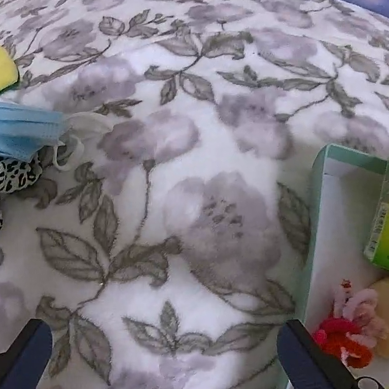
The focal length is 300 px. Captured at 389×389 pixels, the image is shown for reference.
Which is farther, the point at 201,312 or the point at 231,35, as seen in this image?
the point at 231,35

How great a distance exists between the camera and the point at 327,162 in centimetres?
17.7

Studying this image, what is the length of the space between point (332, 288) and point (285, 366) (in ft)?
0.248

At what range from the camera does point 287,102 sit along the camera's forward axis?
21.8 cm

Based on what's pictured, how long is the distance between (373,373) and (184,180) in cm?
16.9

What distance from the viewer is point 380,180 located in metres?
0.173

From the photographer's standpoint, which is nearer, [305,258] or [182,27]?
[305,258]

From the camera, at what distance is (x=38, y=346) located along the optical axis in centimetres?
8.5

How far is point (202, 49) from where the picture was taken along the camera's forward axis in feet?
0.780

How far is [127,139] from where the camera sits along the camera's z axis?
0.206 meters

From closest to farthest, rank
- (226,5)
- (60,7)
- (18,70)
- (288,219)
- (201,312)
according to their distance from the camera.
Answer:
(201,312) < (288,219) < (18,70) < (226,5) < (60,7)

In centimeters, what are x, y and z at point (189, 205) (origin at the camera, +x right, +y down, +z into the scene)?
(-0.3, 0.7, 18.3)

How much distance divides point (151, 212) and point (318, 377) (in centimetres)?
13.3

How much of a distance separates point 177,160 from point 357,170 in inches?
4.63

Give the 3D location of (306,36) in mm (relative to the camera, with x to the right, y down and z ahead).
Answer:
(113, -160, 260)

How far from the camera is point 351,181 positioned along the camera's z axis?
0.183 m

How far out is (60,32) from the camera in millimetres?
280
